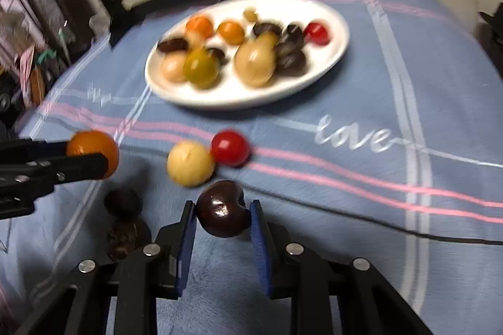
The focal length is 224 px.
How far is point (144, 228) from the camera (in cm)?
17.1
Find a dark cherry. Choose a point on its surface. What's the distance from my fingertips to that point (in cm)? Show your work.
Where the fingertips would meet: at (226, 212), depth ≈ 12.9 cm
Dark cherry: at (222, 208), depth ≈ 11.1 cm
Ahead = object depth - fingertip depth = 11.1 - 12.9 = -1.8 cm
Right of the fingertips ≈ -0.2 cm
Down from the fingertips ≈ -0.7 cm
Total distance = √(ahead² + right² + down²) = √((-1.8)² + (-0.2)² + (-0.7)²) = 1.9 cm
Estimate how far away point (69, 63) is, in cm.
139.1
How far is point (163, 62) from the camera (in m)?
0.253
